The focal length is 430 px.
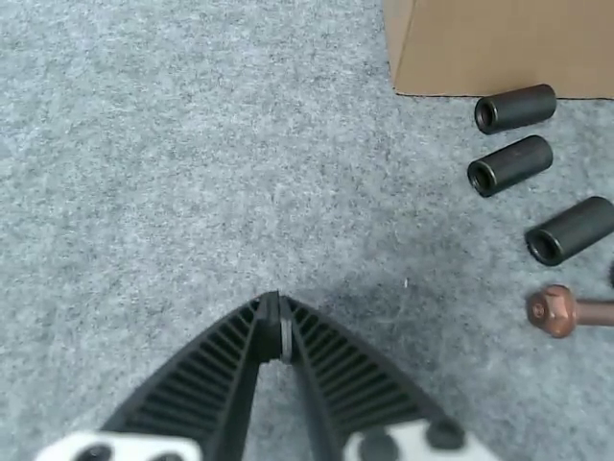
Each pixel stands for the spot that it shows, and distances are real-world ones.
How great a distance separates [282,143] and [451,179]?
8.4 cm

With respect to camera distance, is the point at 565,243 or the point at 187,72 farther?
the point at 187,72

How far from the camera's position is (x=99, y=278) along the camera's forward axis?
184mm

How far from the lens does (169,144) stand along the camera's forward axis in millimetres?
216

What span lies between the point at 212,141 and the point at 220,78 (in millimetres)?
44

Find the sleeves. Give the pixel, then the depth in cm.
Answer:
(508, 163), 19.4 cm

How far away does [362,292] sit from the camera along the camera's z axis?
0.599 feet

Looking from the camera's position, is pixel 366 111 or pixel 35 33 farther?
pixel 35 33

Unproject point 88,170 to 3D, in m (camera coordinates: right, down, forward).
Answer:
(-0.104, -0.029, 0.208)

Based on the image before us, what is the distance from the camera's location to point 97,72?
238 millimetres

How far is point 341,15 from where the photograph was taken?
0.26 meters

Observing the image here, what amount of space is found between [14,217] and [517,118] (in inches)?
9.47

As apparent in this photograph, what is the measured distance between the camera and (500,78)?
0.22 metres

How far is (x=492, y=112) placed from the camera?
211 millimetres

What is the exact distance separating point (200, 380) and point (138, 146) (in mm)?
158

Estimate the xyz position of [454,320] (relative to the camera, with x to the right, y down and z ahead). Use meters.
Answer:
(0.061, 0.037, 0.178)

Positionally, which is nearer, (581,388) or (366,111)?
(581,388)

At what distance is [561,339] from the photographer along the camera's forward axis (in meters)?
0.17
